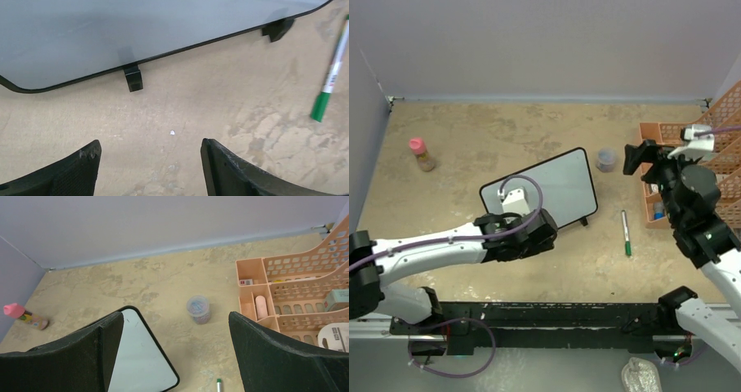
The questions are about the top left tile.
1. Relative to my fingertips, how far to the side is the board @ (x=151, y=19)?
Left by 2 mm
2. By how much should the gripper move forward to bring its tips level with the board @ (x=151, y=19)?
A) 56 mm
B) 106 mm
A
